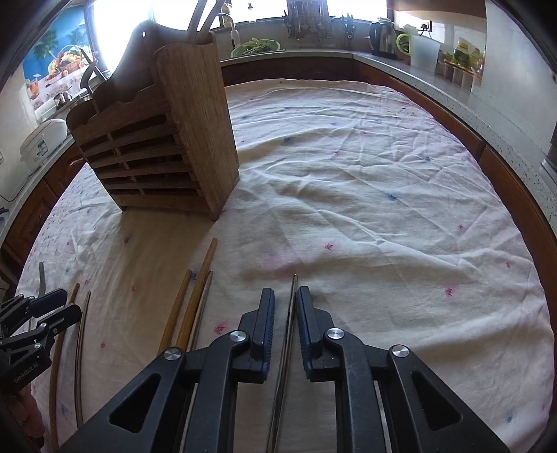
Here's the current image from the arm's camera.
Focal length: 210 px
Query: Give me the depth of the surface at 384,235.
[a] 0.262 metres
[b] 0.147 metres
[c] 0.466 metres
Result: [b]
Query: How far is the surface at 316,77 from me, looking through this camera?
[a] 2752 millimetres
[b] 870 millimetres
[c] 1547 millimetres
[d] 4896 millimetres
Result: [b]
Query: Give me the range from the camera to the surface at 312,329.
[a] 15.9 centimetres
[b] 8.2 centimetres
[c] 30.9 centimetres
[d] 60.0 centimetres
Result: [b]
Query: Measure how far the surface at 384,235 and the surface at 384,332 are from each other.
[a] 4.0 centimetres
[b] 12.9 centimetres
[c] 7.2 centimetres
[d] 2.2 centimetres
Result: [c]
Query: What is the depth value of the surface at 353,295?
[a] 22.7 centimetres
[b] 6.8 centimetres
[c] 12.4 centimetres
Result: [c]
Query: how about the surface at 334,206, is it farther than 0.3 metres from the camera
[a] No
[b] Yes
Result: [a]
